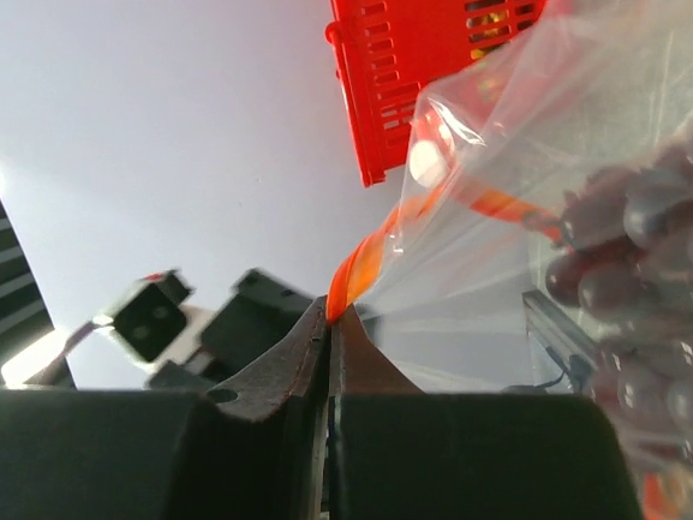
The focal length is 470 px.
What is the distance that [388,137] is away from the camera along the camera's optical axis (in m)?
0.468

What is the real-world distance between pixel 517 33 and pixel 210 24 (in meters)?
0.489

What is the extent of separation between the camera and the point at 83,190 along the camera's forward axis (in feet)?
2.632

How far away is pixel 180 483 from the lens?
0.102 ft

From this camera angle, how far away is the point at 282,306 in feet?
0.964

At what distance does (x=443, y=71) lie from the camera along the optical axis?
0.460 metres

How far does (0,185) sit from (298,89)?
21.38 inches

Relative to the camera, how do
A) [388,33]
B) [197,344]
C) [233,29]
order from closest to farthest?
[197,344] < [388,33] < [233,29]

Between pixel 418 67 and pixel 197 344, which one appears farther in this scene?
pixel 418 67

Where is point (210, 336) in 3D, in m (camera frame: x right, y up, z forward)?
(-0.087, -0.049, 0.303)

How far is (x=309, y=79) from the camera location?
74.5 cm

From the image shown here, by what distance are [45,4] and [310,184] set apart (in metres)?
0.496

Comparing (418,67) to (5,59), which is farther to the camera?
(5,59)

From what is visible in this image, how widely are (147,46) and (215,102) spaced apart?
13.5cm

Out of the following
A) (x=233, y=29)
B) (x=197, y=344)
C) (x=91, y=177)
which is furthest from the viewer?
(x=91, y=177)

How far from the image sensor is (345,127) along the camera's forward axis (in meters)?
0.764

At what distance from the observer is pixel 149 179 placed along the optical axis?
31.24 inches

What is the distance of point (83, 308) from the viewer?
0.862 metres

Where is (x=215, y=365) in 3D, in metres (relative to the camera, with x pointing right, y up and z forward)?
(-0.082, -0.066, 0.297)

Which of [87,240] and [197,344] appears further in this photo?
[87,240]

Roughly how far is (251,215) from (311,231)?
0.106 meters

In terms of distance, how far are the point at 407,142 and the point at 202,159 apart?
0.434 metres

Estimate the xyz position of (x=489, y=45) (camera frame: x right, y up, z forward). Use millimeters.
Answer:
(141, 213, 458)
